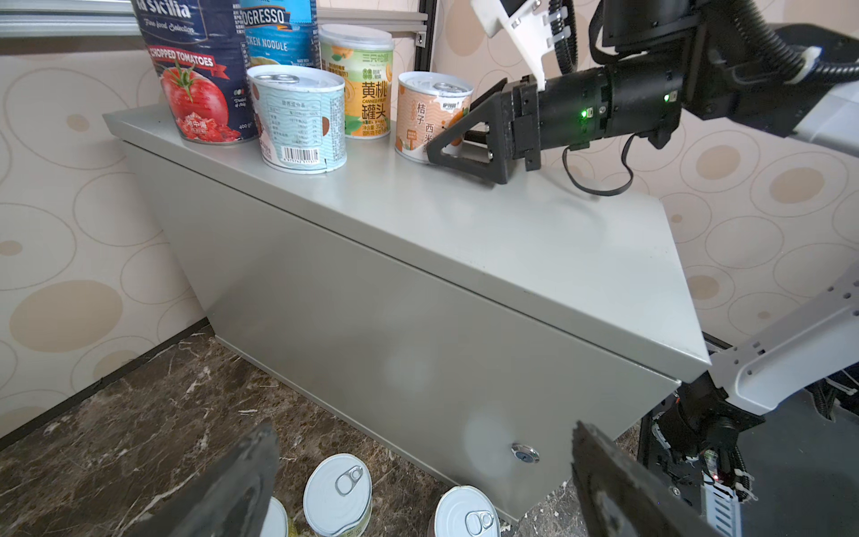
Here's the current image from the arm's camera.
Prompt: Please give the horizontal and the vertical move that line up the jaws with the white-lidded can near (338, 491). Reply in plain English.
Response: 9.7 cm left and 27.8 cm down, then it's aligned.

Prompt: Please give the horizontal and the vertical move that line up the jaws with the orange can near (434, 99). Reply in plain English.
Response: 1.2 cm right and 9.3 cm up, then it's aligned.

Prompt: How far into the scene is the orange can near (434, 99), counting from the camera? Reply in plain English.
Response: I'd say 27.8 cm.

Prompt: What is the projected distance from the fingertips to the white-lidded can near (338, 491) along the approach direction? Reply in plain English.
Response: Around 14.0 cm forward.

